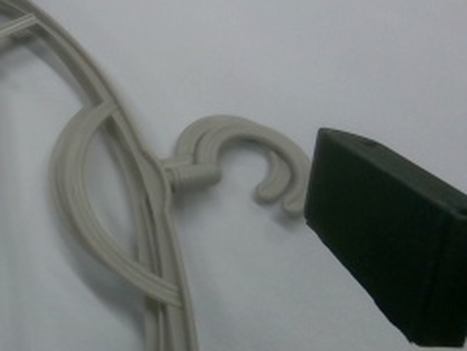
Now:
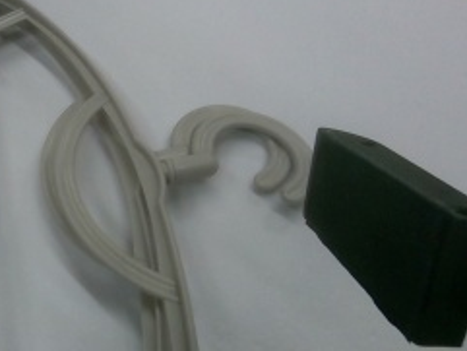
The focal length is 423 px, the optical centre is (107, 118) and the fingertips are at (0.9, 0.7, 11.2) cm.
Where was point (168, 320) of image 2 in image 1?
[170, 325]
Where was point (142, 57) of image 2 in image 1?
[150, 64]
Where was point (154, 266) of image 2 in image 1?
[157, 272]
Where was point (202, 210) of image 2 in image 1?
[205, 218]
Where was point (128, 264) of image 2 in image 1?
[133, 269]
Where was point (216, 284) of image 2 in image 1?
[216, 290]
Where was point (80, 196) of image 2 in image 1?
[88, 201]
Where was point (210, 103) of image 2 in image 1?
[215, 113]
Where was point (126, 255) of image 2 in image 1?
[131, 259]
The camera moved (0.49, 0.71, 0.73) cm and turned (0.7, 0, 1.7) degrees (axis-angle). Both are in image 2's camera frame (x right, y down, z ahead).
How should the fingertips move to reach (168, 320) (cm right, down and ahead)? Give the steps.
Same point in image 1: (170, 325)
Lens distortion: small
With the camera's turn undone = (170, 325) rotated by (-0.7, 0, -1.7) degrees = (177, 329)
Disparity in x = 177 - 168 = 9 px, too small to triangulate
Estimated depth ≈ 16.6 cm
Right of the camera = (x - centre x) * depth / focal length = (168 - 107) * 16.6 / 423 = 2.4 cm
Down from the camera = (y - centre y) * depth / focal length = (320 - 118) * 16.6 / 423 = 7.9 cm
Offset = (right, down, depth) - fingertips = (2.4, 7.9, 16.6) - (0.9, 0.7, 11.2) = (1.5, 7.2, 5.4) cm
Between the fingers? no
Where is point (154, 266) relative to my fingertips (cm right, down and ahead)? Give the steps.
Same point in image 1: (157, 272)
Lens distortion: small
With the camera's turn undone = (157, 272) rotated by (-0.7, 0, -1.7) degrees = (162, 276)
Disparity in y = 276 - 266 = 10 px
Pixels from centre = 276 - 118 = 158 px
Depth = (focal length * move down - pixels from centre * move ahead) / disparity = (423 * 0.71 - 158 * 0.73) / 10 = (300.33 - 115.34) / 10 = 184.99 / 10 = 18.5 cm
Right of the camera = (x - centre x) * depth / focal length = (154 - 107) * 18.5 / 423 = 2.1 cm
Down from the camera = (y - centre y) * depth / focal length = (266 - 118) * 18.5 / 423 = 6.5 cm
Offset = (right, down, depth) - fingertips = (2.1, 6.5, 18.5) - (0.9, 0.7, 11.2) = (1.2, 5.8, 7.3) cm
Between the fingers? no
